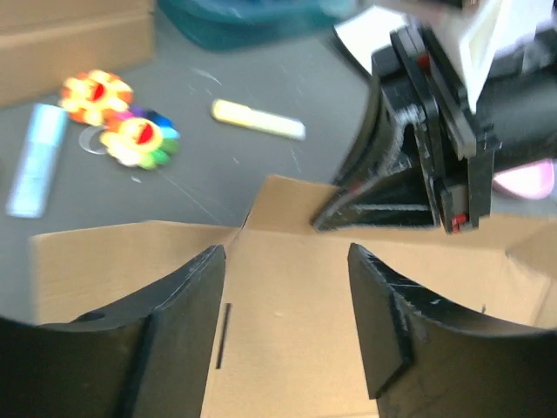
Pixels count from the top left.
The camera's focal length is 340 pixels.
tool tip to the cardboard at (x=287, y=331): 151 millimetres
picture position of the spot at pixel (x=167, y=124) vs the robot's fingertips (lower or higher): higher
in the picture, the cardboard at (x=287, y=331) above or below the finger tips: below
